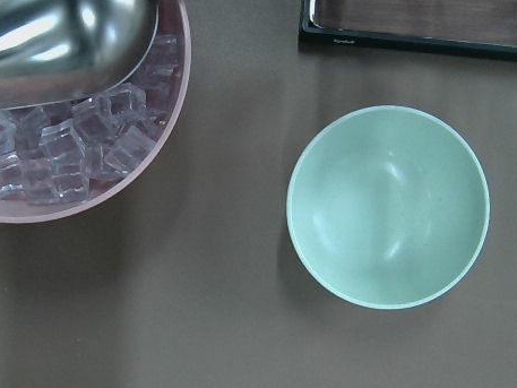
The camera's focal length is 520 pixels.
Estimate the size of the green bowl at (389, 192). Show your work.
True size ≈ 13.6 cm
Edge pixels: (388, 106), (388, 308)
Size in the image = 308 − 106 = 202 px
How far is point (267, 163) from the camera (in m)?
0.402
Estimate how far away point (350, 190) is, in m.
0.396
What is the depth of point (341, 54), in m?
0.404
